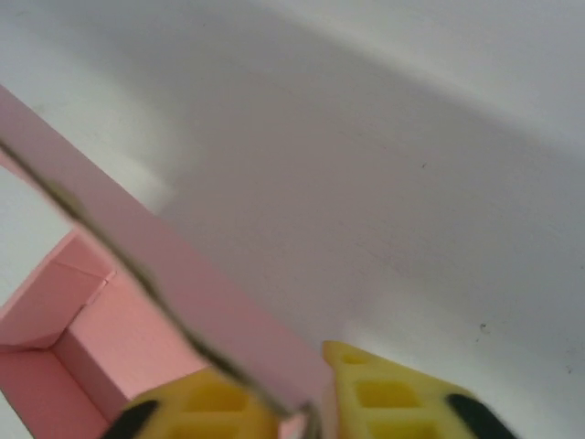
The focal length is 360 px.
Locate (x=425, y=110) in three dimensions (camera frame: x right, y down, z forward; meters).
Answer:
(0.080, -0.067, 0.217)

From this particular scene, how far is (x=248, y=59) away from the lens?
0.245 metres

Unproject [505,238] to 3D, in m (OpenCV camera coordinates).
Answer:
(0.115, 0.010, 0.193)

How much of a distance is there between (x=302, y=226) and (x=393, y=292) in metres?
0.063

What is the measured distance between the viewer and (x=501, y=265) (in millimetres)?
190

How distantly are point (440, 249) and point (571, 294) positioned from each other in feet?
0.222

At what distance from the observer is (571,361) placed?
0.574ft

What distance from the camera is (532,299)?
18.4 cm

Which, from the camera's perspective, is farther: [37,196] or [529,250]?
[37,196]

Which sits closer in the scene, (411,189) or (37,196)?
(411,189)

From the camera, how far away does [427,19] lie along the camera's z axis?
0.231 m

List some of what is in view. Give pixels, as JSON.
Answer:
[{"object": "pink wall", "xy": [174, 274]}]

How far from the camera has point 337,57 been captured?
23.5 centimetres

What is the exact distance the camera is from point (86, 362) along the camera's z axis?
20.2 cm

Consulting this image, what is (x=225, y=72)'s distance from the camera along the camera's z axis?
0.245m

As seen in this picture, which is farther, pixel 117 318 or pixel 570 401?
pixel 117 318

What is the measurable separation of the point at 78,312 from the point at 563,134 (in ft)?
0.979

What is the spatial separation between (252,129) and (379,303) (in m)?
0.133
